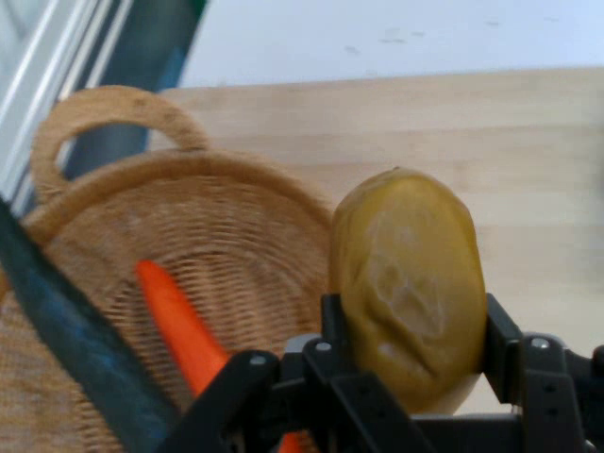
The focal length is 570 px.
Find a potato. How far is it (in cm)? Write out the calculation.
Location: (408, 283)
Edge pixels: (342, 304), (483, 278)
Span in pixels = √((483 − 342)² + (304 − 278)²) = 143 px
Real span ≈ 4.2 cm
Distance = focal length × real span ÷ span in pixels = 570 × 4.2 ÷ 143 = 16.7 cm
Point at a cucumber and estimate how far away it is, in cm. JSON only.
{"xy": [80, 344], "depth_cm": 32.1}
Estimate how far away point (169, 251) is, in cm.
40.4
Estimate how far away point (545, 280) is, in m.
0.366
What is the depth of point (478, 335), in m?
0.160
